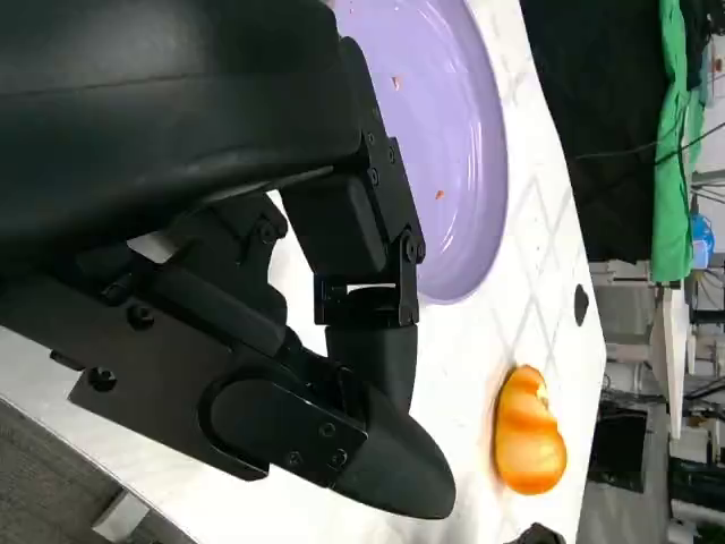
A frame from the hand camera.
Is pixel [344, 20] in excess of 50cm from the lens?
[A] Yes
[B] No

[B]

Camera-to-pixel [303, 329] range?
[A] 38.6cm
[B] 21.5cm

[B]

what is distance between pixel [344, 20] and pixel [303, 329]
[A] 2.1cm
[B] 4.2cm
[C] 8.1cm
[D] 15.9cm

[D]

